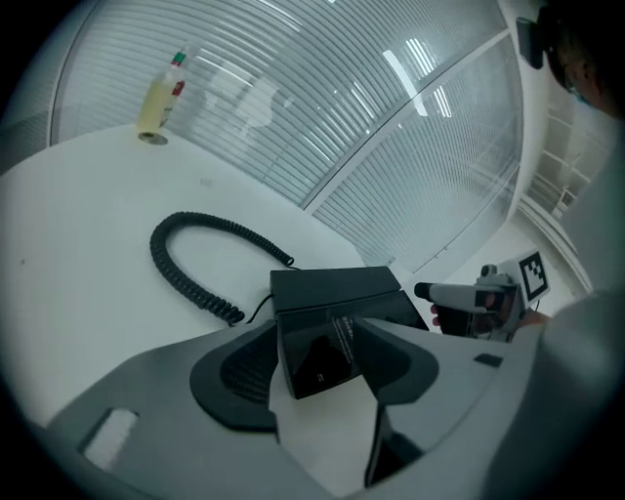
Operator: Would the surface at [445, 263] be more than 200 centimeters from the camera in this shot?
Robot: no
Operator: What distance separates the surface at [198, 324] from the camera? A rough figure will do. Tell me briefly.
Robot: Maybe 9 centimeters.
Operator: How much farther away does the surface at [239, 126] sit than the surface at [290, 261]? A rough figure will do. Tell me briefly.
Robot: The gap is 7 centimeters.
Operator: How much farther from the camera is the surface at [201, 153] than the surface at [220, 218]? A rough figure will do. Tell me briefly.
Robot: 8 centimeters, approximately.
Operator: Length of the straight line joining the surface at [445, 263] and the surface at [239, 126]? A rough figure will do. Tell me briefly.
Robot: About 166 centimeters, straight-line.
